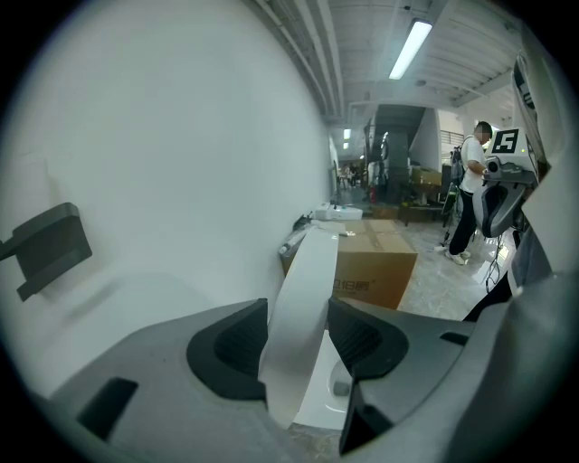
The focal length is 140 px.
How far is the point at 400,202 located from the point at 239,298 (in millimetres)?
3633

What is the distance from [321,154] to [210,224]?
252.4 centimetres

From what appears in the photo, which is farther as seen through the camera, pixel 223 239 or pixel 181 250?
pixel 223 239

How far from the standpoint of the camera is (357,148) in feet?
14.771

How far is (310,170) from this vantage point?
1586mm

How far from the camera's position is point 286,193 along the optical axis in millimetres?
945

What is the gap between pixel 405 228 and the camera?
2.279m

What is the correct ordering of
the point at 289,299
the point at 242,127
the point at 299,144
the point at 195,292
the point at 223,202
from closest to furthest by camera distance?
1. the point at 289,299
2. the point at 195,292
3. the point at 223,202
4. the point at 242,127
5. the point at 299,144

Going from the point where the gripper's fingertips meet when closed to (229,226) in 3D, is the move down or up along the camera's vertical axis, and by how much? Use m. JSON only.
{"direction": "up", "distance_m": 0.073}

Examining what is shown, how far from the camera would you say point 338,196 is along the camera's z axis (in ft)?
12.354

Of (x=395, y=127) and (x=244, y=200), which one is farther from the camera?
(x=395, y=127)

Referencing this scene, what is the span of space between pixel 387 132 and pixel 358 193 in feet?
6.494

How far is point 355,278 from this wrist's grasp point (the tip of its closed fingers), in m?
0.762

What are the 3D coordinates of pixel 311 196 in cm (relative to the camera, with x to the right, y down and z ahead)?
(21.4, -42.8, 162.5)

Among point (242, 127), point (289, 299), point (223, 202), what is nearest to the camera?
point (289, 299)

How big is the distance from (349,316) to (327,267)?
43 mm

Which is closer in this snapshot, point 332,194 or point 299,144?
point 299,144

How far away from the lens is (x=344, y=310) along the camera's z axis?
2.92 inches

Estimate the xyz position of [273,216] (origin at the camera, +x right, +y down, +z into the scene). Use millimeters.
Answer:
(-119, -89, 790)

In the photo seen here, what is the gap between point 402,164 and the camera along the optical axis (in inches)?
99.37

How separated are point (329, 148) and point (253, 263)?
4.258m

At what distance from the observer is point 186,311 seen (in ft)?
1.001

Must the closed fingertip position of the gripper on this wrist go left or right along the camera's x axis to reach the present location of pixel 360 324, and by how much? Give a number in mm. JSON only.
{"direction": "right", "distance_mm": 26}

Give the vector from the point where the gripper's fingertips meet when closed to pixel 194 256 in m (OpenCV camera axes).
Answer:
(-0.302, 0.019, 0.237)

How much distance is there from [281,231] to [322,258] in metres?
0.793

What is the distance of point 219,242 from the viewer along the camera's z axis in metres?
0.437

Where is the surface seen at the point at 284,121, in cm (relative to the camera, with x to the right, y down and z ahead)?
(-7.2, -82.3, 85.6)
